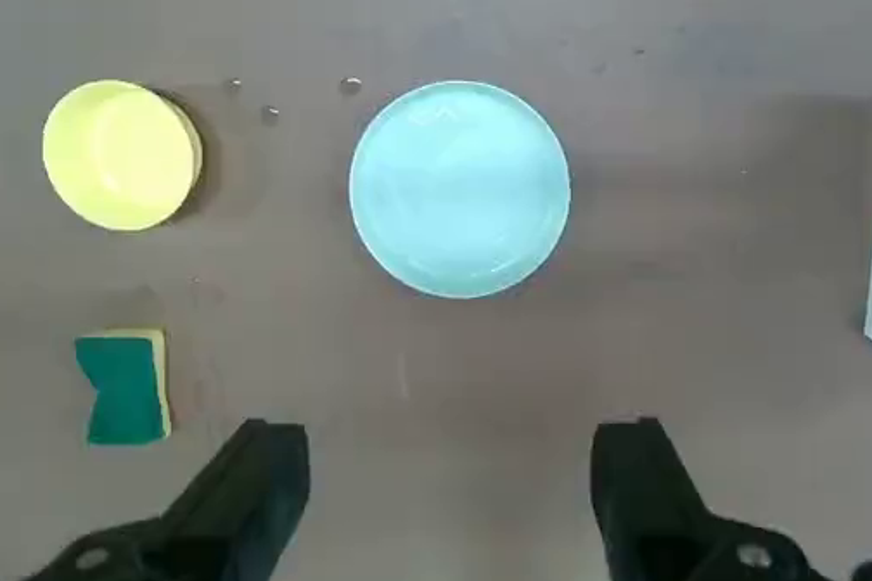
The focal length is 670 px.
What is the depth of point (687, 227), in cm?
58.5
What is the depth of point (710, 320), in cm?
60.4
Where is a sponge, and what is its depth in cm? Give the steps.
Pixel: (120, 362)
Endpoints: (119, 329), (127, 443)
Size in pixels = √((127 − 119)² + (443 − 329)²) = 114 px
True size ≈ 10.7 cm
Distance from the camera = focal length × true size / size in pixels = 670 × 10.7 / 114 = 62.9 cm
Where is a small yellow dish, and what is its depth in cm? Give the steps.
Pixel: (120, 146)
Endpoints: (87, 220), (151, 91)
Size in pixels = √((151 − 87)² + (220 − 91)²) = 144 px
True size ≈ 11.7 cm
Distance from the camera = focal length × true size / size in pixels = 670 × 11.7 / 144 = 54.4 cm
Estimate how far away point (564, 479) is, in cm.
63.9
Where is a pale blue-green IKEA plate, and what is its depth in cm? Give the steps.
Pixel: (459, 173)
Endpoints: (350, 190), (570, 190)
Size in pixels = 570 − 350 = 220 px
True size ≈ 18.4 cm
Distance from the camera = focal length × true size / size in pixels = 670 × 18.4 / 220 = 56.0 cm
